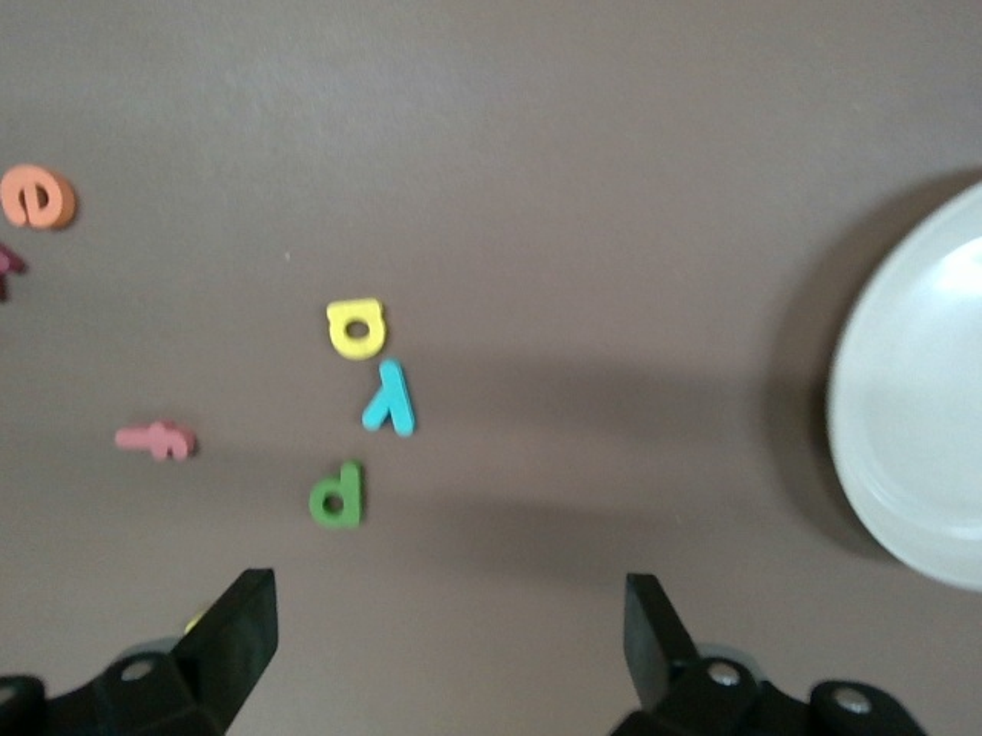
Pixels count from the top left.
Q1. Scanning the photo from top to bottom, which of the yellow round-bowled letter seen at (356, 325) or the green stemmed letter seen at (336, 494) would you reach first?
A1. the yellow round-bowled letter

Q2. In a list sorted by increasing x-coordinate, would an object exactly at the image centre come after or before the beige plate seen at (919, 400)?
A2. before

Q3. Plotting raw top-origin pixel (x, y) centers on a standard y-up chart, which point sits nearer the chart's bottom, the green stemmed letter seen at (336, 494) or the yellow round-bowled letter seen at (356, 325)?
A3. the yellow round-bowled letter

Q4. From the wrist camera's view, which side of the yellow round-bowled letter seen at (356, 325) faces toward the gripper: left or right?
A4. right

